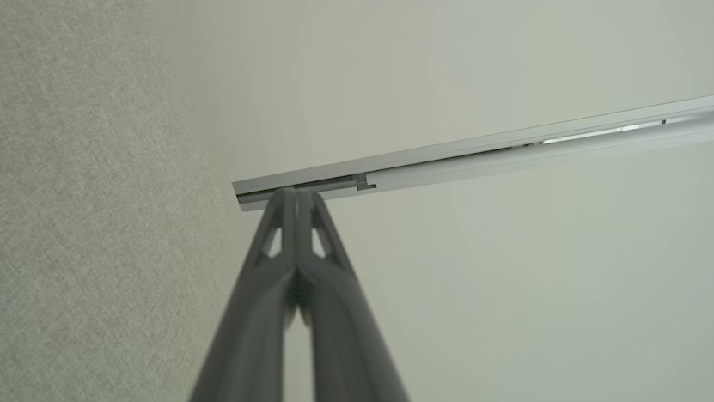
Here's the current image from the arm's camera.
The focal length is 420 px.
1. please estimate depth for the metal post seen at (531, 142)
72.5 cm
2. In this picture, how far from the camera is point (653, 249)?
81.8 cm
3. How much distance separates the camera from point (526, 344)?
94.7 cm
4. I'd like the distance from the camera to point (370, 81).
66.7 cm
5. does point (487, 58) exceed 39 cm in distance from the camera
yes
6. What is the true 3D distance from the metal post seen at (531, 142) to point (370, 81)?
28.7 cm
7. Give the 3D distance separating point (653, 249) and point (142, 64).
89.2 cm
